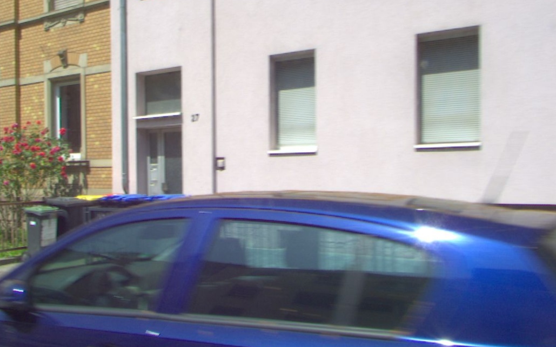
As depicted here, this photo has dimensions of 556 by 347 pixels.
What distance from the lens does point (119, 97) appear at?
1078 centimetres

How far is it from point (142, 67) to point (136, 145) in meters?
1.51

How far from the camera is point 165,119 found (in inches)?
402

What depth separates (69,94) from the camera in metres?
13.8

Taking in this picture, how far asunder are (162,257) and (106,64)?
8.58 meters

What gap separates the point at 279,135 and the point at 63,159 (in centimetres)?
410

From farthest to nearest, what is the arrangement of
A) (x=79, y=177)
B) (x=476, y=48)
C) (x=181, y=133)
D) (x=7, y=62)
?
(x=7, y=62) → (x=79, y=177) → (x=181, y=133) → (x=476, y=48)

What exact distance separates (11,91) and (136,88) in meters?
4.06

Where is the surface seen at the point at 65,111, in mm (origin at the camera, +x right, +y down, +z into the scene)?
(-5123, -1446, 12319)

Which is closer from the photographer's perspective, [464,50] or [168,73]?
[464,50]

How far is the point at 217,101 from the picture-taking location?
32.2 ft

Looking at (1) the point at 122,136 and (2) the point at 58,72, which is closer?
(1) the point at 122,136

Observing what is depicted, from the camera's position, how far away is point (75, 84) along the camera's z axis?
11.8m

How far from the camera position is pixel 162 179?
10.7 metres

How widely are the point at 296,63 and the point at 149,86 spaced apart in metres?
3.33

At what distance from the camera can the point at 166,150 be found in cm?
1064

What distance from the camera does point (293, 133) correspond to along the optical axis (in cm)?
952

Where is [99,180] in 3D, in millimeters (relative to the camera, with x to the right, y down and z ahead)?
(-3907, 148, 11238)

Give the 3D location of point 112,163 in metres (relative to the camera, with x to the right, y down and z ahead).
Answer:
(-3.55, -0.22, 11.05)

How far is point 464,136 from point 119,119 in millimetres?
6592

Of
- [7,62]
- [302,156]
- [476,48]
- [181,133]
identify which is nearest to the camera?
[476,48]

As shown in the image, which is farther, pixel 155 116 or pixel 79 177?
pixel 79 177

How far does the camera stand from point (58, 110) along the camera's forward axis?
12.1 m
